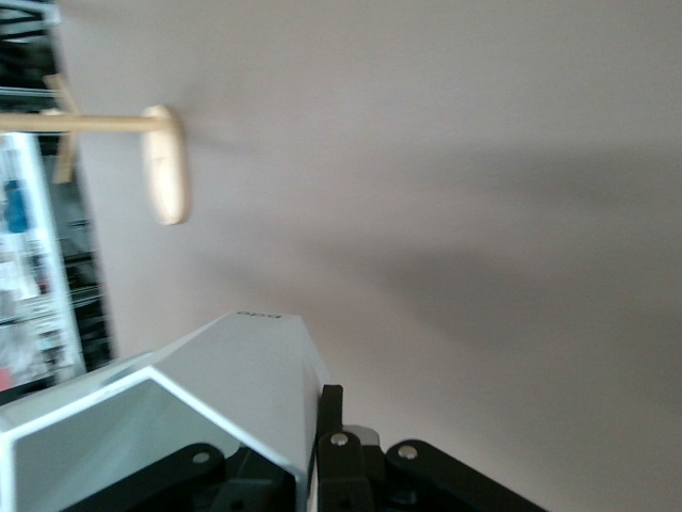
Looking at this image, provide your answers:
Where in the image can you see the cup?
(182, 410)

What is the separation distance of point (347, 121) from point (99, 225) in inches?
44.37

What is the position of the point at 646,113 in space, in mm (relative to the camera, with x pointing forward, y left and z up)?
(243, -180, 86)

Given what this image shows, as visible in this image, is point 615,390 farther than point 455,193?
No

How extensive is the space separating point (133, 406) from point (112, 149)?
3.430 feet

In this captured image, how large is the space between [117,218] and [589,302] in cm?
113.1

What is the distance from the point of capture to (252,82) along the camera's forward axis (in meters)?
0.527

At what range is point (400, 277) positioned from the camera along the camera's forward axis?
41.3 cm

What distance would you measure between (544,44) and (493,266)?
0.162 m

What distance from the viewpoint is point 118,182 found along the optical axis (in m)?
1.032

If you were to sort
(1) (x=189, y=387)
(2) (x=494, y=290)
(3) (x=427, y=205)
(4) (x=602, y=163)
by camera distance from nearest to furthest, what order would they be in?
(1) (x=189, y=387)
(4) (x=602, y=163)
(2) (x=494, y=290)
(3) (x=427, y=205)

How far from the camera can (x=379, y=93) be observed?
38.2 centimetres

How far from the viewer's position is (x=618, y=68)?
9.73 inches

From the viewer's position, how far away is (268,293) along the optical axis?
2.001 ft

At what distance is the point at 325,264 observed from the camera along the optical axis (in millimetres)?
495

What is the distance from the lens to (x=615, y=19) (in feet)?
0.799

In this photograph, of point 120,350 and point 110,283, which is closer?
point 110,283

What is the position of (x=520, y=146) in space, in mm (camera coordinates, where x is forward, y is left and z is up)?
(299, -129, 81)
